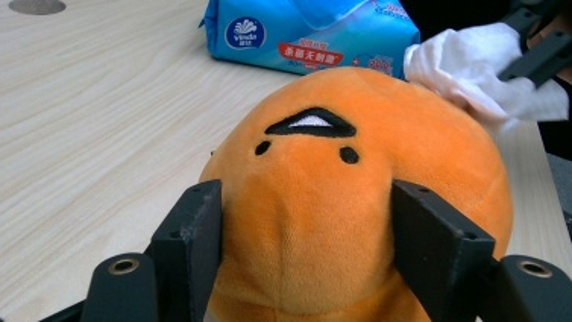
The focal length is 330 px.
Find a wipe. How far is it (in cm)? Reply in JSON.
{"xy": [299, 37], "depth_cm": 29.6}
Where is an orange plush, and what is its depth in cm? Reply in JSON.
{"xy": [314, 304], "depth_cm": 8.3}
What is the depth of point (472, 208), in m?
0.093
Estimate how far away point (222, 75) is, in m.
0.303
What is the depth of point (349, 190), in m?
0.086
